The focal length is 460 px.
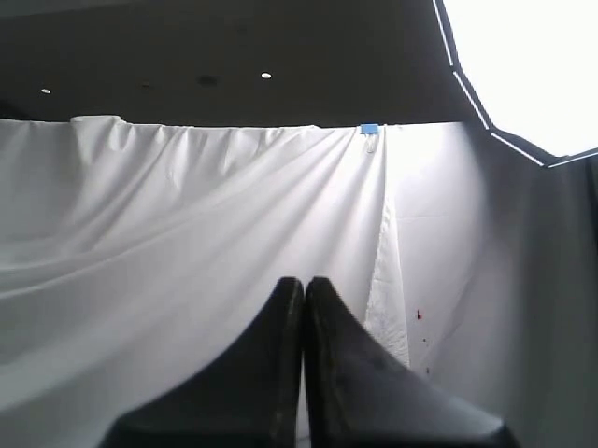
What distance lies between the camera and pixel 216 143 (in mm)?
1440

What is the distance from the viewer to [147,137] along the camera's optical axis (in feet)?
4.73

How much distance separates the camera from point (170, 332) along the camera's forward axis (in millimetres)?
1261

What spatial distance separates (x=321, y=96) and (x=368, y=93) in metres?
0.40

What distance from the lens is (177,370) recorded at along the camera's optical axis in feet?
4.04

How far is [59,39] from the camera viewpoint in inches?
138.22

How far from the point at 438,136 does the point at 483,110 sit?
0.15 metres

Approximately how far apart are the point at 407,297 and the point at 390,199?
0.907ft

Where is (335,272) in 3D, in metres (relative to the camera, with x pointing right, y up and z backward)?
(0.102, -0.183, -1.260)

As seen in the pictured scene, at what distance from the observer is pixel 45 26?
132.96 inches

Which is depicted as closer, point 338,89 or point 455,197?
point 455,197

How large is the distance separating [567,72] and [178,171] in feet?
3.42

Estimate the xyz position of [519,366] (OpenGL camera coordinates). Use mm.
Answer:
(582, -425, -1227)

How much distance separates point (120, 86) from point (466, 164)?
3592 millimetres

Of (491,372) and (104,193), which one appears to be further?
(104,193)

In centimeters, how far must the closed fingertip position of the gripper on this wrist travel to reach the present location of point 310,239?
118.4

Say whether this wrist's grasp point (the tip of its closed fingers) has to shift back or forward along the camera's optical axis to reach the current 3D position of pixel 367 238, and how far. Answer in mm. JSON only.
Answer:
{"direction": "forward", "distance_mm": 1161}

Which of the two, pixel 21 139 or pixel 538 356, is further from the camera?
pixel 21 139

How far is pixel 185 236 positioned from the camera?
52.43 inches

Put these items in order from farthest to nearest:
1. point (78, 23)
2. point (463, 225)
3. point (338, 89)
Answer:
point (338, 89) → point (78, 23) → point (463, 225)

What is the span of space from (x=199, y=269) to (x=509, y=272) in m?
0.86

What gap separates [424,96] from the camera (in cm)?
385.3

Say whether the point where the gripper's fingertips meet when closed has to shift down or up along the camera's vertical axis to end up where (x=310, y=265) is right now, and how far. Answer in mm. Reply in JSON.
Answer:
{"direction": "down", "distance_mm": 134}

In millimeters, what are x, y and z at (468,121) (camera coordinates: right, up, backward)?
(505, 248, -1374)

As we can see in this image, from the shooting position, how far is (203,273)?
1299 millimetres

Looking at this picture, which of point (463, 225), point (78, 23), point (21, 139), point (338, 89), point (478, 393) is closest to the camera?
point (478, 393)

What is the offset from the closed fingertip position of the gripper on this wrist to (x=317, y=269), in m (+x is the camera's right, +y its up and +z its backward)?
(0.050, -0.144, -1.152)
